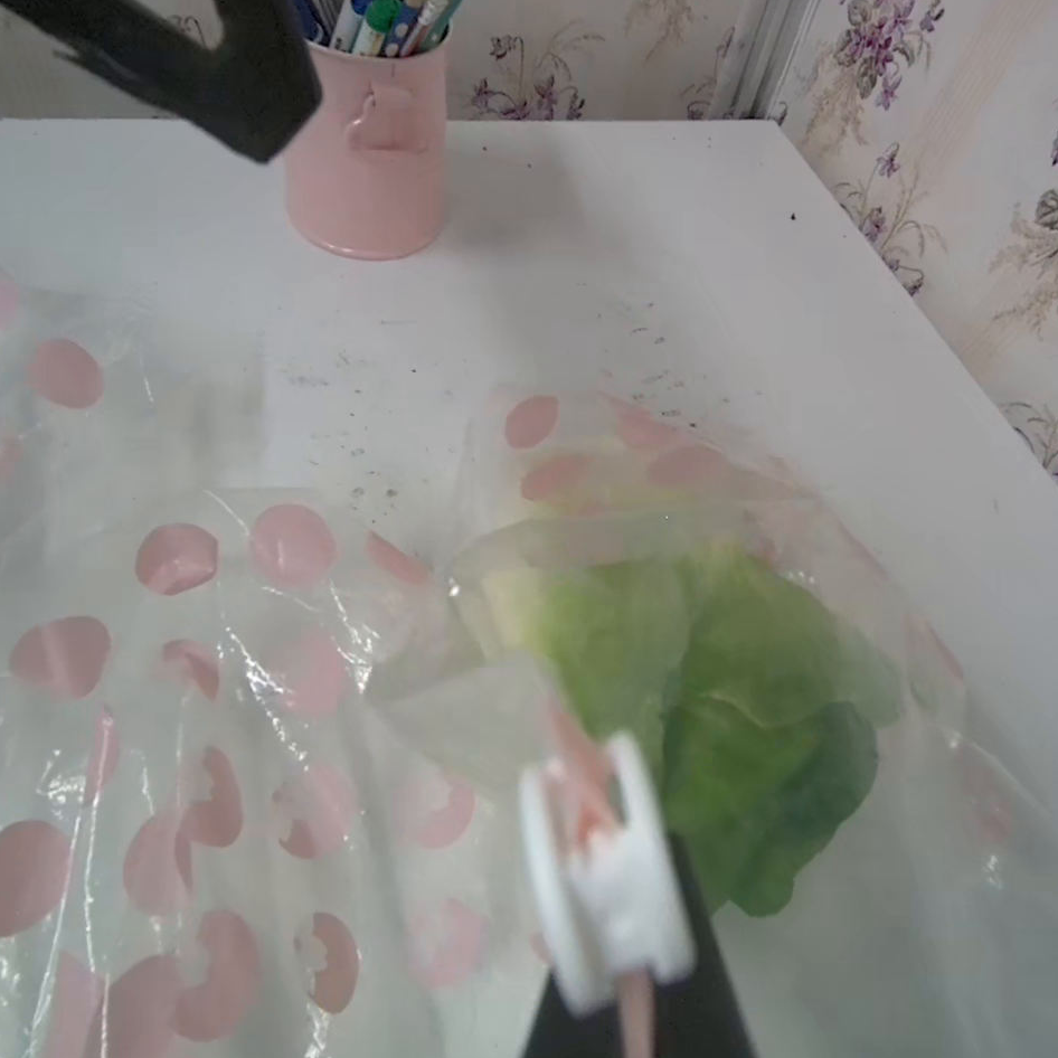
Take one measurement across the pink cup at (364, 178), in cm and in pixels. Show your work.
Actual size ≈ 10.7 cm
Edge pixels: (363, 257), (366, 57)
Size in the image = sqrt((366 - 363)^2 + (257 - 57)^2) = 200 px
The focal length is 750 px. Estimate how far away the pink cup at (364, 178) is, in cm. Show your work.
Depth = focal length * actual size / size in the image = 750 * 10.7 / 200 = 40.1 cm
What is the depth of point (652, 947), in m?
0.07
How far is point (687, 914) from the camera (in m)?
0.08
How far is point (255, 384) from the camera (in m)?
0.37
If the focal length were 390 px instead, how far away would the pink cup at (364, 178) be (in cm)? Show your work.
Depth = focal length * actual size / size in the image = 390 * 10.7 / 200 = 20.9 cm
